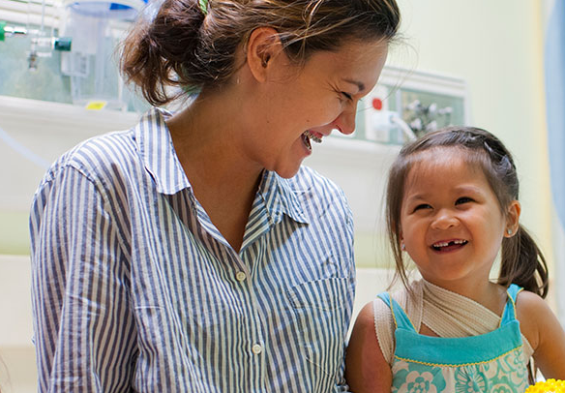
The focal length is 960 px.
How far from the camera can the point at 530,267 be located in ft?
5.57

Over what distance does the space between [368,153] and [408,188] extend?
0.94 meters

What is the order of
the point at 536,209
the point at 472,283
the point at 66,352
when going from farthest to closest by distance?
the point at 536,209 → the point at 472,283 → the point at 66,352

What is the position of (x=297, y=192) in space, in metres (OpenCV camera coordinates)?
(0.02, -0.01, 1.41)

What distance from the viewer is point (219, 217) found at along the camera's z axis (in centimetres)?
127

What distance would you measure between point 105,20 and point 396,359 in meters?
1.08

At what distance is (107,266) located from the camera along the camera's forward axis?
1116 millimetres

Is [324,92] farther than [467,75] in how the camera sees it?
No

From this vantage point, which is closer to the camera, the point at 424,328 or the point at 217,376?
the point at 217,376

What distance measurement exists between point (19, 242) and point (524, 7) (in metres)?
1.72

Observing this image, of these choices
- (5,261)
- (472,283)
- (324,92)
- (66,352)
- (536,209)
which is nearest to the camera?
(66,352)

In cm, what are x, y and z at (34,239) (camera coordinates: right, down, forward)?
(-29, 5, 117)

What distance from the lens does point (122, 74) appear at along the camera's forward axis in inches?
56.3

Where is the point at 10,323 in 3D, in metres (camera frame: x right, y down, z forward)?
(-0.54, 0.26, 2.00)

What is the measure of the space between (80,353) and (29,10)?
1253 mm

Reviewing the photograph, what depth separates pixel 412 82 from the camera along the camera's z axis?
104 inches

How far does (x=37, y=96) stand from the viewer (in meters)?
2.13

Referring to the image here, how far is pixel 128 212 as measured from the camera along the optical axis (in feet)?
3.78

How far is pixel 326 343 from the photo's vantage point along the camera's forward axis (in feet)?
4.19

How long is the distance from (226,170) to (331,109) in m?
0.16

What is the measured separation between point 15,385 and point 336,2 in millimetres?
1162

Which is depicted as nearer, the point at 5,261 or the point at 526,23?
the point at 5,261

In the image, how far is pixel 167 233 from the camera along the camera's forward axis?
1.17 m
